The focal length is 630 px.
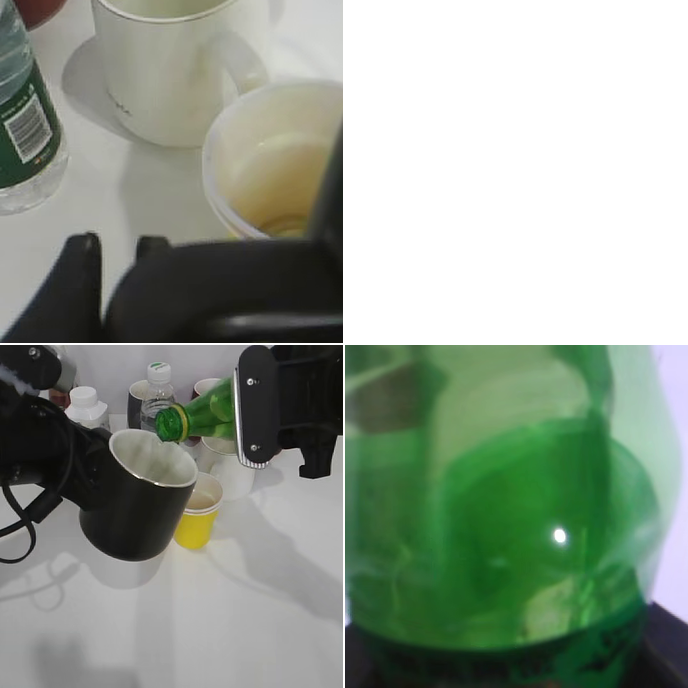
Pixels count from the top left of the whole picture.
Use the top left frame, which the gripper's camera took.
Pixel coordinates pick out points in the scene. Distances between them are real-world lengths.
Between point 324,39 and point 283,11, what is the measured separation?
0.034 m

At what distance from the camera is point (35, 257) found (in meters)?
0.302

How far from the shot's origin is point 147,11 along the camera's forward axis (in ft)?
1.093

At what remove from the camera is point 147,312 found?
0.264 feet

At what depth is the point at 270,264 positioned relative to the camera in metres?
0.085

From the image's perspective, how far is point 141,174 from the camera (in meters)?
0.324

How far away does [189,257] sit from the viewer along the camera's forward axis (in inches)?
3.41

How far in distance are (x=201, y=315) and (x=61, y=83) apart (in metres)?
0.307

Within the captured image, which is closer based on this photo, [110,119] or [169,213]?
[169,213]

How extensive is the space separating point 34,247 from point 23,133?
0.060 meters

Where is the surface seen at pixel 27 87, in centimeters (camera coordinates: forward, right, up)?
(26.7, -6.2, 3.6)

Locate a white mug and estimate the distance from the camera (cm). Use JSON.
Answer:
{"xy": [172, 32], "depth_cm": 26.8}

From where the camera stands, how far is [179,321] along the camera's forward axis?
3.08 inches

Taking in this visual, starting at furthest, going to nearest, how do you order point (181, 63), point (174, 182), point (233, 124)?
point (174, 182)
point (181, 63)
point (233, 124)

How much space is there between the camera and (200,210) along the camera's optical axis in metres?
0.308

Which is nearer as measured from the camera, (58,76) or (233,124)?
(233,124)

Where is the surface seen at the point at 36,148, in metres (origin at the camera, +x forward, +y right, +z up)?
(0.291, -0.063, 0.010)

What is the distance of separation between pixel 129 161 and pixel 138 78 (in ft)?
0.169
